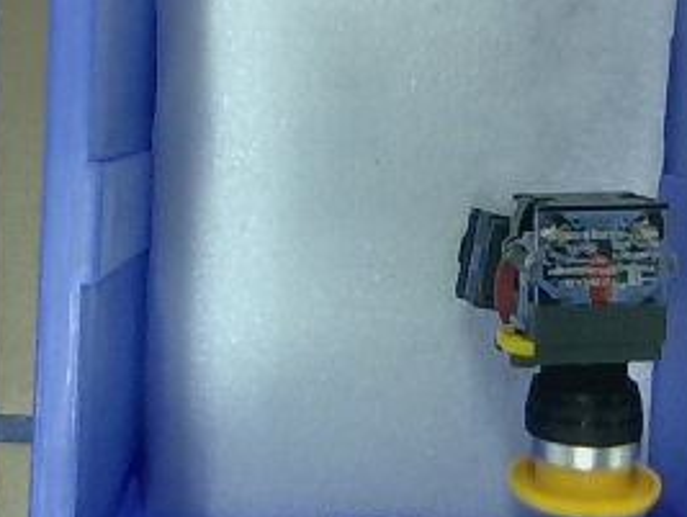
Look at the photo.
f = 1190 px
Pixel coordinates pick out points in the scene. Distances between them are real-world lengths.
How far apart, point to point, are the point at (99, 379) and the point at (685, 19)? Roughly 9 inches.
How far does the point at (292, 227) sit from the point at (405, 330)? Roughly 2 inches.
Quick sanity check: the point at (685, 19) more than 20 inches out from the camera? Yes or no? No.
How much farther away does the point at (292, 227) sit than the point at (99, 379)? Roughly 3 inches.
